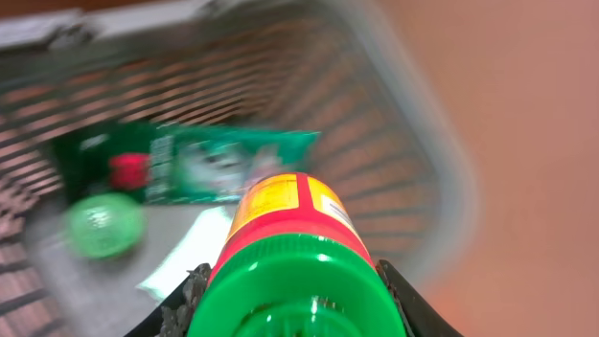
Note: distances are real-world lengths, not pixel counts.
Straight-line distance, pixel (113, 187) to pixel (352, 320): 15.0 inches.
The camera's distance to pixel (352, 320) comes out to 2.5 inches.
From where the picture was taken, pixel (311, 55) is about 13.9 inches away.
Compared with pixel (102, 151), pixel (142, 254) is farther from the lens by 2.6 inches.
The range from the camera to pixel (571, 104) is 14.1 inches.
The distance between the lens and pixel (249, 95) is 16.3 inches.
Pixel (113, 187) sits 14.5 inches from the camera.
